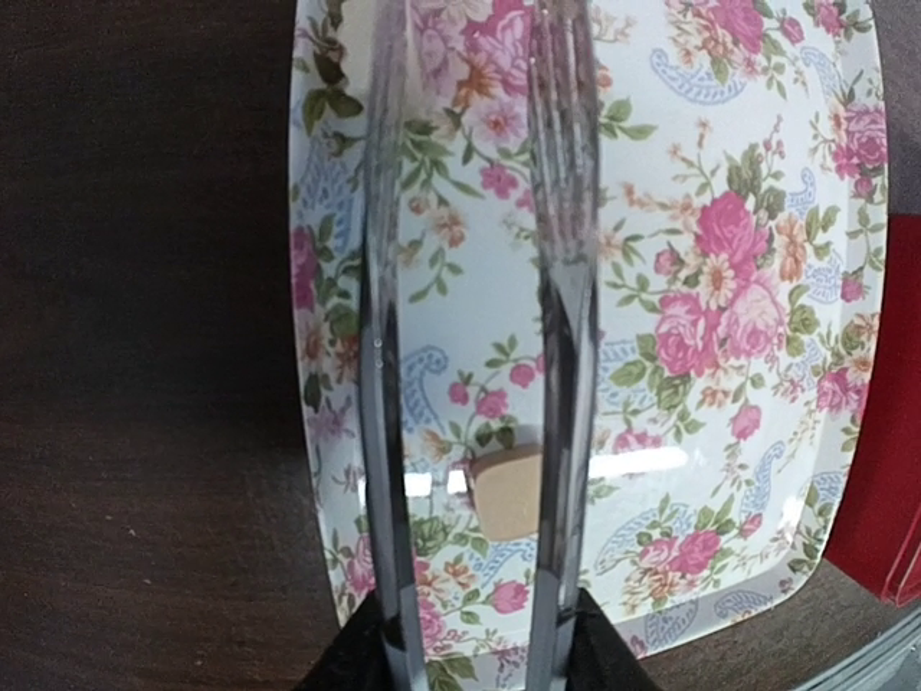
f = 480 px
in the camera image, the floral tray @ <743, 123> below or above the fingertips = above
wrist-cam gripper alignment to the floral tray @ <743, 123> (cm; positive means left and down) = -8.8, -10.4
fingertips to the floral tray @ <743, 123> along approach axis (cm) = 9.0
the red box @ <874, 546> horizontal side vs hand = right
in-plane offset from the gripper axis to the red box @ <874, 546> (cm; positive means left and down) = -18.5, 5.8
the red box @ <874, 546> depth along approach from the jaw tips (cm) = 4.9
